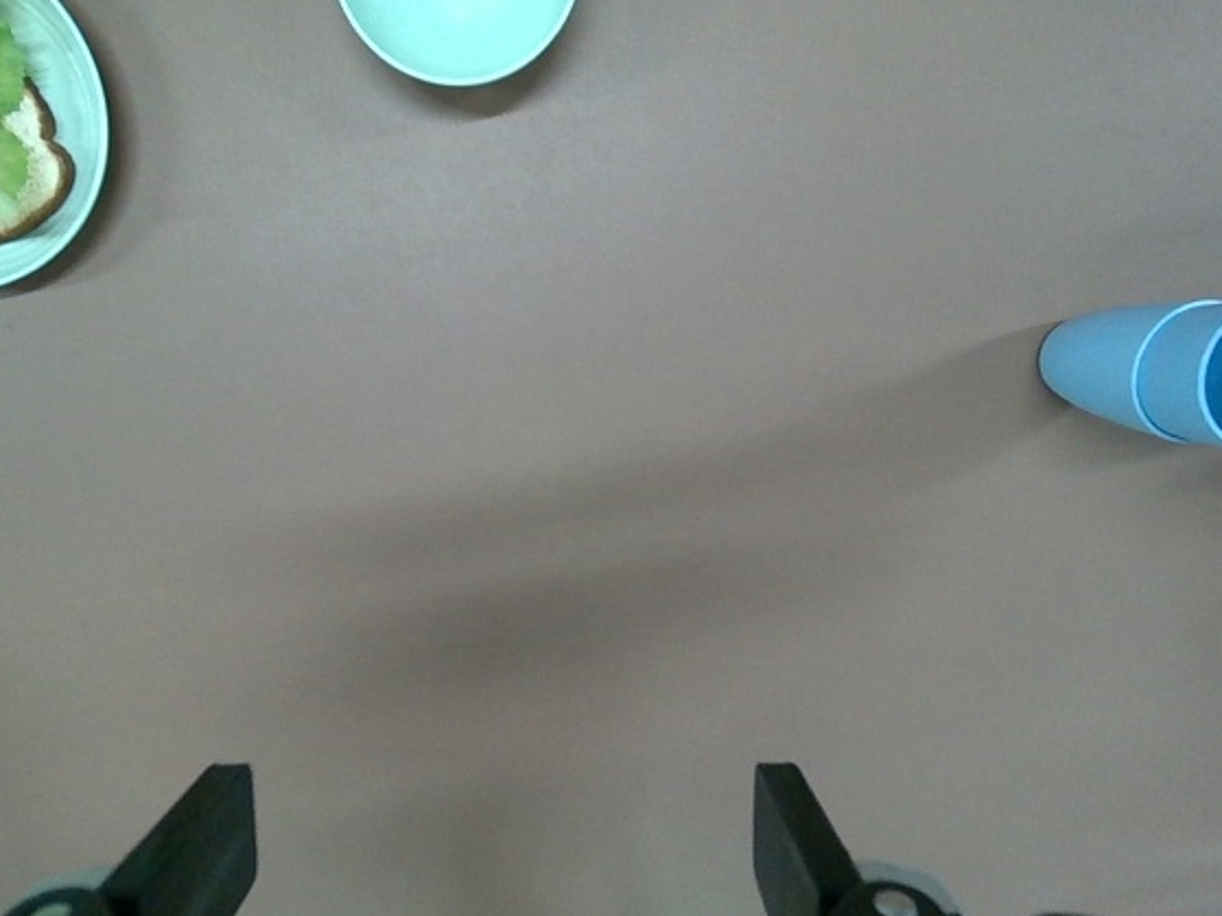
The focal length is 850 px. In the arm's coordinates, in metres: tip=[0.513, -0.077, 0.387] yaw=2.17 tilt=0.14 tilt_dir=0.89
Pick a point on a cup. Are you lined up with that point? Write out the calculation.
Cup: pixel (1196, 363)
Where the gripper would land: (519, 425)
Offset right in the image ≈ 0.335 m
Offset up in the image ≈ 0.047 m
Image right, in the arm's axes = (cos(yaw), sin(yaw)) = (cos(2.17), sin(2.17)) = (-0.564, 0.826)
Image up, in the arm's axes = (-sin(yaw), cos(yaw)) = (-0.826, -0.564)
Move = offset right × image right + offset up × image up = 0.335 × (-0.564, 0.826) + 0.047 × (-0.826, -0.564) = (-0.228, 0.250) m
Target = tip + move = (0.513, -0.077) + (-0.228, 0.250) = (0.285, 0.173) m
Distance to move = √((-0.228)² + 0.250²) = 0.338 m
Lined up (within 0.02 m)? 0.338 ≥ 0.02, so no
